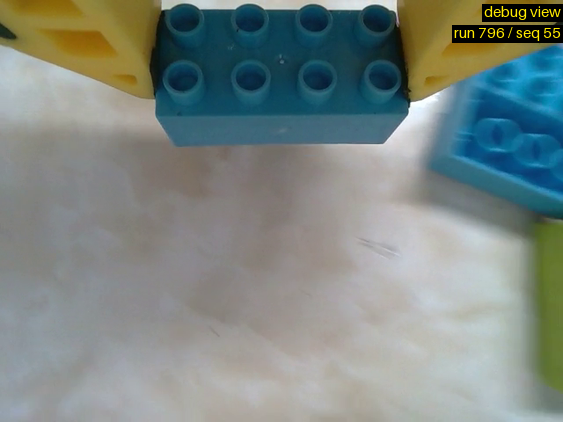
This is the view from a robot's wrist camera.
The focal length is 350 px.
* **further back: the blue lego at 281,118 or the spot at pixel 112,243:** the spot at pixel 112,243
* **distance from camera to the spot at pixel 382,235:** 5.7 in
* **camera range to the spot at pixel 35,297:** 5.2 in
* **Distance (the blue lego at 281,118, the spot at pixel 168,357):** 4.0 in
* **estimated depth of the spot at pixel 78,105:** 5.5 in
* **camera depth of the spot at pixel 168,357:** 5.2 in
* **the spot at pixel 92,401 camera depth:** 5.1 in
